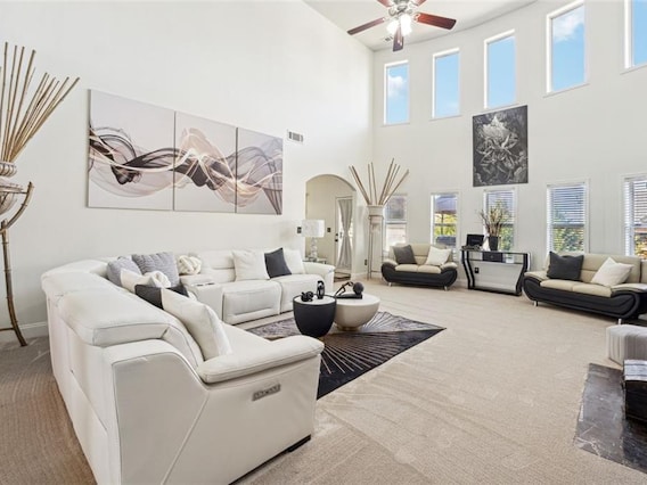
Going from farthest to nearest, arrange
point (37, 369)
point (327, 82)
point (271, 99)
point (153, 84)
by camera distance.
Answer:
point (327, 82)
point (271, 99)
point (153, 84)
point (37, 369)

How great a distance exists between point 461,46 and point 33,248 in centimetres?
830

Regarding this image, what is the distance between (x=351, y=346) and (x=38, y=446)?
2.38m

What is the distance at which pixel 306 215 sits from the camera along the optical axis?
9.86 metres

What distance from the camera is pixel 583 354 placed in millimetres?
3230

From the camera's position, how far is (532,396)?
2.43 meters

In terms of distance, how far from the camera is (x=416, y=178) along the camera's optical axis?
7899 millimetres

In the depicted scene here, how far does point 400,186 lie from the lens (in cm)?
816

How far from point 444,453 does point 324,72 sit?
23.4 ft

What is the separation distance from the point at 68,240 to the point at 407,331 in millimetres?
4018

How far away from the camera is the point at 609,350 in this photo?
308 centimetres

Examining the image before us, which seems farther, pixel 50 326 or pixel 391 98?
pixel 391 98

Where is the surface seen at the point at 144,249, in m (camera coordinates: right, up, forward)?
(-2.36, -0.10, 4.57)

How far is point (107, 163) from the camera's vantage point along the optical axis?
13.8ft

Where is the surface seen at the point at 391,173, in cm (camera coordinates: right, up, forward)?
(167, 169, 825)

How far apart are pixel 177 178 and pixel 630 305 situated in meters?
6.19

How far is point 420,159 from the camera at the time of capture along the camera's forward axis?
7.85 m

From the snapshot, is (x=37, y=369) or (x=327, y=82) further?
(x=327, y=82)

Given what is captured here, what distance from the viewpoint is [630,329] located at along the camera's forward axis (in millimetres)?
3020

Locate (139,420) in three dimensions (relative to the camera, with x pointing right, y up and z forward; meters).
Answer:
(-0.67, -0.65, 1.27)

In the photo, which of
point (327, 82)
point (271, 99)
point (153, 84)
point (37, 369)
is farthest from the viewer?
point (327, 82)

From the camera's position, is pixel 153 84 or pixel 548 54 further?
pixel 548 54

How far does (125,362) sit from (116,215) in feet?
12.3
